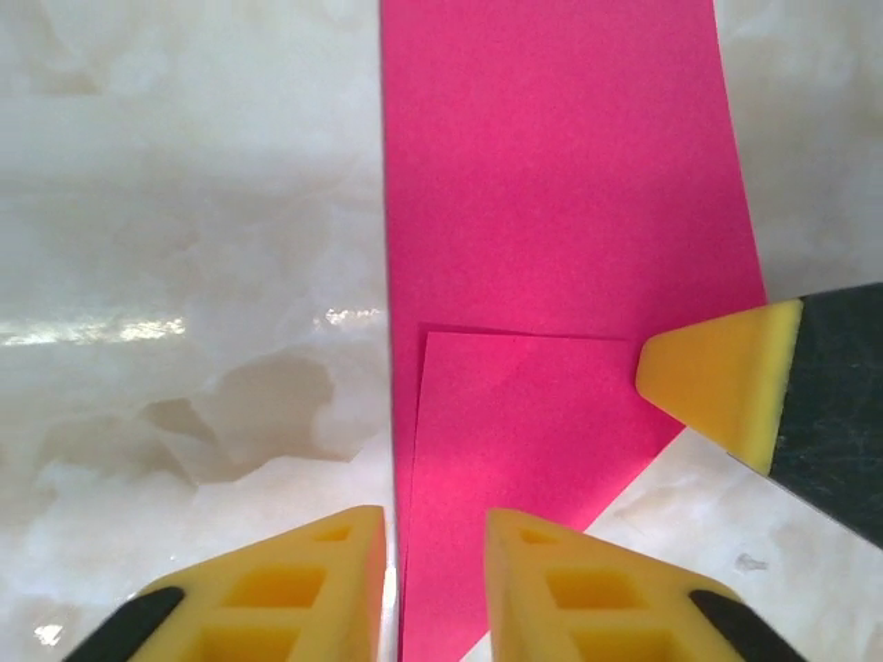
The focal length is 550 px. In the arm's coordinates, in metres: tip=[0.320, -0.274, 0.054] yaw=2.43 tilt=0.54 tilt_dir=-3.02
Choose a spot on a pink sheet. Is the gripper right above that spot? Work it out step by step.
Pink sheet: pixel (566, 199)
Going straight down, the gripper lands at: (373, 465)
Gap right in the picture ≈ 0.052 m
Gap up in the picture ≈ 0.067 m
Picture right, in the arm's axes = (cos(yaw), sin(yaw)) = (cos(2.43), sin(2.43)) = (-0.757, 0.653)
Picture up, in the arm's axes = (-sin(yaw), cos(yaw)) = (-0.653, -0.757)
Move = gap right × picture right + gap up × picture up = 0.052 × (-0.757, 0.653) + 0.067 × (-0.653, -0.757) = (-0.083, -0.017) m
Goal = tip + move = (0.320, -0.274) + (-0.083, -0.017) = (0.237, -0.291) m
Distance to move = √((-0.083)² + (-0.017)²) = 0.085 m
Lined up (within 0.02 m)? 0.085 ≥ 0.02, so no
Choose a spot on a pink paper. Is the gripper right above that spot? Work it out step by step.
Pink paper: pixel (538, 426)
Going straight down, the gripper lands at: (373, 465)
Gap right in the picture ≈ 0.044 m
Gap up in the picture ≈ 0.007 m
Picture right, in the arm's axes = (cos(yaw), sin(yaw)) = (cos(2.43), sin(2.43)) = (-0.757, 0.653)
Picture up, in the arm's axes = (-sin(yaw), cos(yaw)) = (-0.653, -0.757)
Move = gap right × picture right + gap up × picture up = 0.044 × (-0.757, 0.653) + 0.007 × (-0.653, -0.757) = (-0.038, 0.023) m
Goal = tip + move = (0.320, -0.274) + (-0.038, 0.023) = (0.282, -0.251) m
Distance to move = √((-0.038)² + 0.023²) = 0.044 m
Lined up (within 0.02 m)? 0.044 ≥ 0.02, so no
